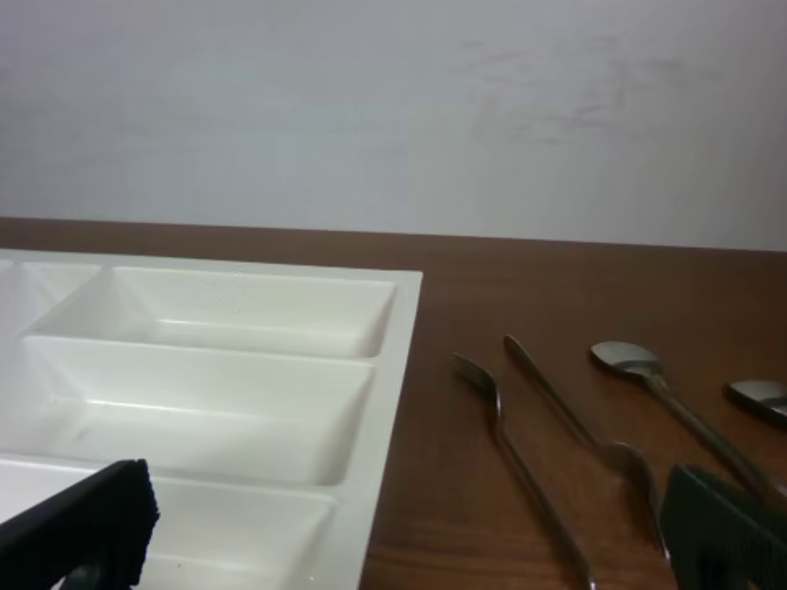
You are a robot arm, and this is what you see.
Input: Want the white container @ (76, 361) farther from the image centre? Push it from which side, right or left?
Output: right
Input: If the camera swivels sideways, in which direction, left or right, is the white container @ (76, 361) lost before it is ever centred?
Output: right
